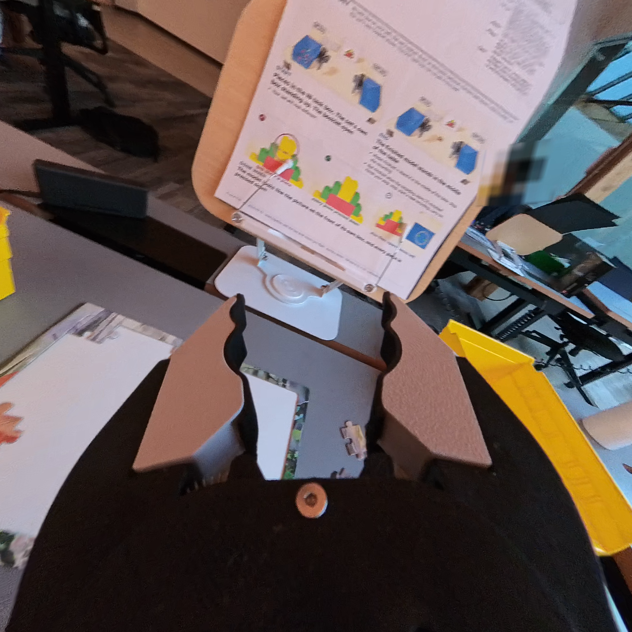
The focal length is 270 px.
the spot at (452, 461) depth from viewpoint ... 6.0 cm
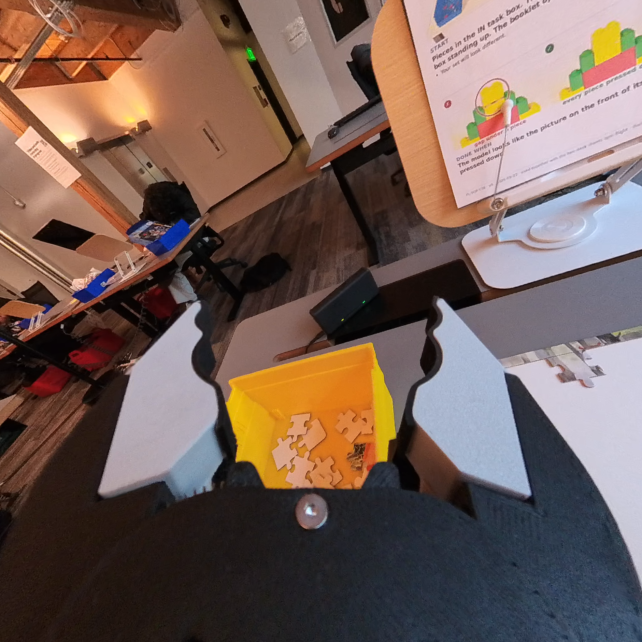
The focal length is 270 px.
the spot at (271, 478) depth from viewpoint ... 36.4 cm
